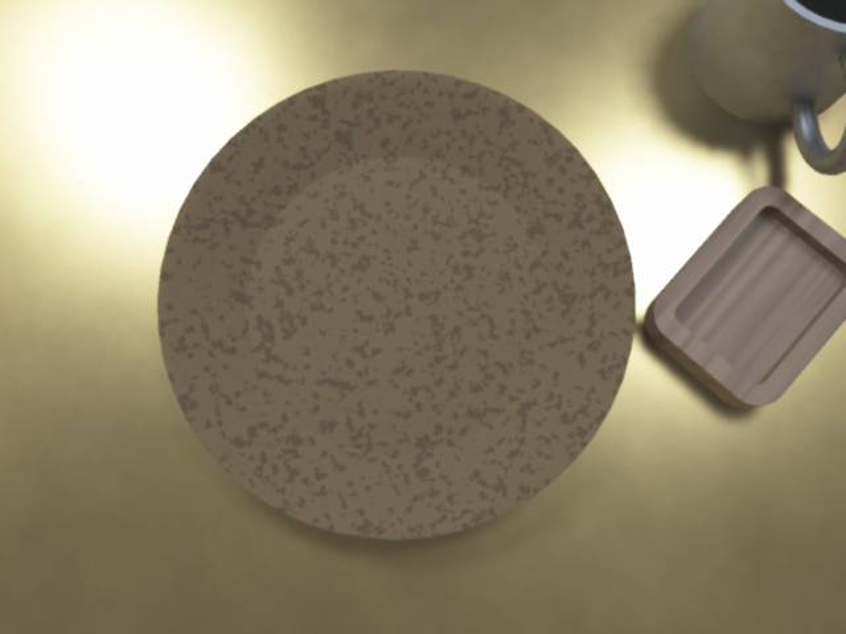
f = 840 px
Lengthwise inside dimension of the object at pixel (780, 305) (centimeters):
6.3
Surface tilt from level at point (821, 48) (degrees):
90
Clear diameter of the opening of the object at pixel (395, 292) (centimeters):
18.9
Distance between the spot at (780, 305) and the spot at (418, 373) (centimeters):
15.0
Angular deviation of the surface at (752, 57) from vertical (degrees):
0
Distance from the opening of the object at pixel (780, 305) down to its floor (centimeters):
0.8
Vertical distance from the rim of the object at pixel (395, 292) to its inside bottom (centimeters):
1.6
